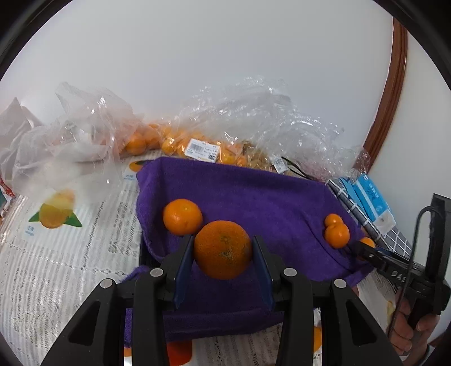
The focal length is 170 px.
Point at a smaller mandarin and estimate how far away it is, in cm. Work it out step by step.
Location: (182, 217)
Endpoints: (163, 220), (202, 214)
Span in pixels = sqrt((202 - 163)^2 + (220 - 214)^2) = 39 px
True span ≈ 4.1 cm
Depth = focal length * true span / span in pixels = 170 * 4.1 / 39 = 17.9 cm
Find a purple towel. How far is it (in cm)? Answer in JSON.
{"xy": [254, 197], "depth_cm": 27.1}
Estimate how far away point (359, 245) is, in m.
0.172
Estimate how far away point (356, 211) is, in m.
0.269
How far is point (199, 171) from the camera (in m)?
0.244
